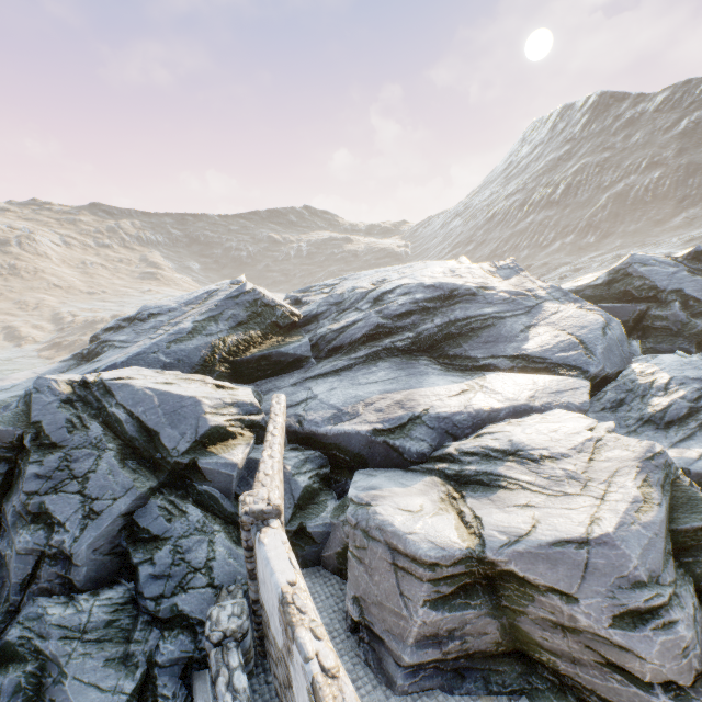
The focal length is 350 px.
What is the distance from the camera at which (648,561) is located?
539cm

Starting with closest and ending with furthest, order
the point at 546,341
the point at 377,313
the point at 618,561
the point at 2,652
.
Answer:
the point at 618,561 → the point at 2,652 → the point at 546,341 → the point at 377,313

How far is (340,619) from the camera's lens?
743 cm

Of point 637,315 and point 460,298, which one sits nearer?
point 460,298

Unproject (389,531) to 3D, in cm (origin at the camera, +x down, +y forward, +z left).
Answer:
(356, 692, -77)

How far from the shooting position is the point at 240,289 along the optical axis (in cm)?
1559

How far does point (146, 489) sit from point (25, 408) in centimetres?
502

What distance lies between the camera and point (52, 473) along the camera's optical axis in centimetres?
771

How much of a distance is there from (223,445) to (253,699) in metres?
4.99

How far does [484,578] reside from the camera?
6191 millimetres

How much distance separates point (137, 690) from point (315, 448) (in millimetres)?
6141

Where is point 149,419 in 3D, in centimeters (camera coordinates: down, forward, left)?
(173, 885, 508)

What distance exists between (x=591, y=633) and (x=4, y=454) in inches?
503

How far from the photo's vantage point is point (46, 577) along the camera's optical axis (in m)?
6.92

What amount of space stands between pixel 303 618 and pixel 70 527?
18.6 feet

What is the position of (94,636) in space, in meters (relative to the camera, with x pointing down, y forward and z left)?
(5.23, 6.43, 4.69)

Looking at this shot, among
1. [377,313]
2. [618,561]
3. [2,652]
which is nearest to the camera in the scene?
[618,561]

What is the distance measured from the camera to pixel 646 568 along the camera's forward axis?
17.4 ft

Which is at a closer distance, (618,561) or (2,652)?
(618,561)

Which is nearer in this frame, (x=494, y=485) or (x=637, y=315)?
(x=494, y=485)

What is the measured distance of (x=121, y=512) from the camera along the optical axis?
24.2 feet

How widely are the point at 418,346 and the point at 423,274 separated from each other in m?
5.54

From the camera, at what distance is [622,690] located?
517cm
